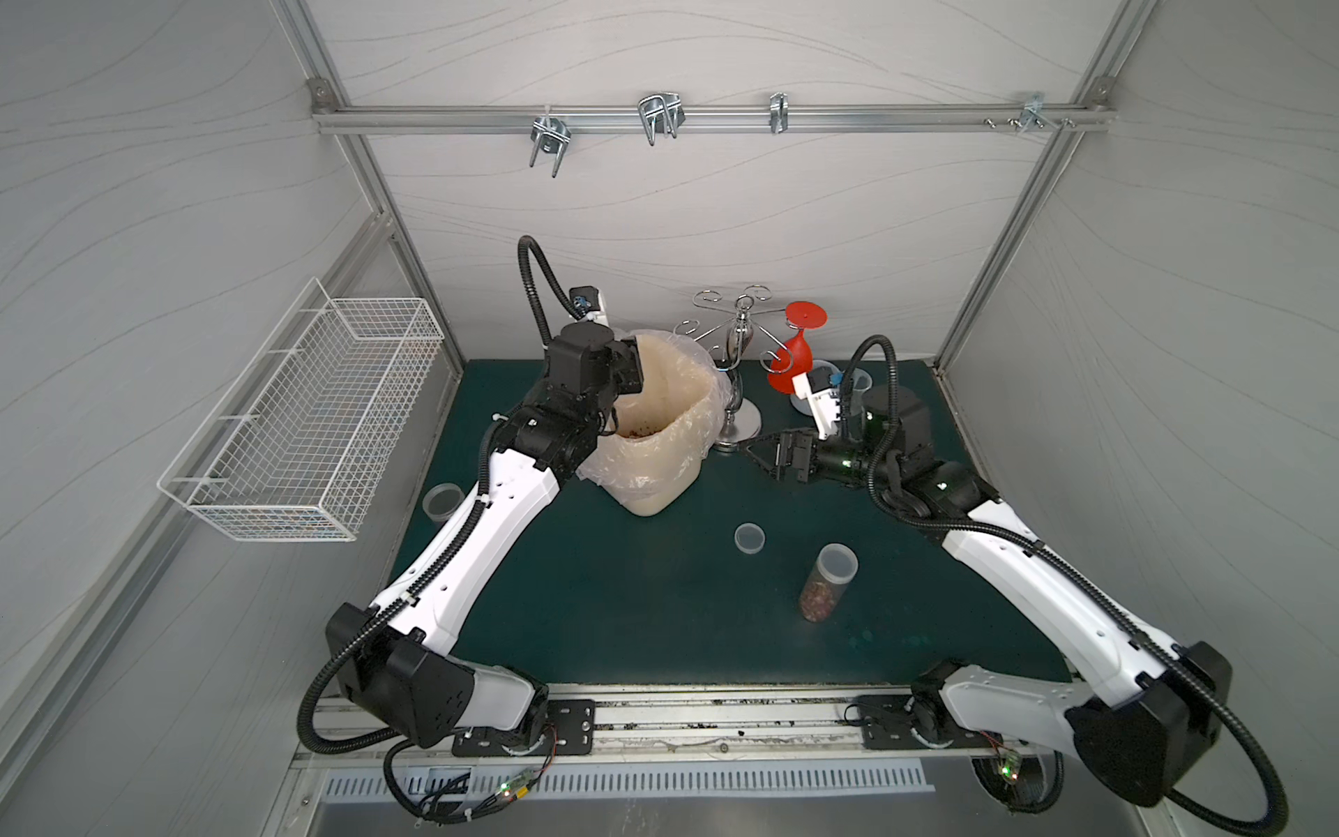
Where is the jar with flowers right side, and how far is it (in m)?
(837, 563), 0.741 m
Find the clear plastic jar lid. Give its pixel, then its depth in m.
(749, 538), 0.947 m
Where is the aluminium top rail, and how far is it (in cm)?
(325, 119), 79.0 cm
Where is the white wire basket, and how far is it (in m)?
(303, 443), 0.698 m
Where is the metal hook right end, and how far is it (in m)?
(1033, 107), 0.780 m
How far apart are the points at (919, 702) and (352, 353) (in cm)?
96.5
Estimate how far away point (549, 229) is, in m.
1.01
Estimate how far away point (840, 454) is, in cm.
62.5
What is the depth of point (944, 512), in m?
0.51
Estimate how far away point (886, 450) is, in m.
0.56
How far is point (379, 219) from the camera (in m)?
0.93
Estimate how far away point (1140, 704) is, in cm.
38.4
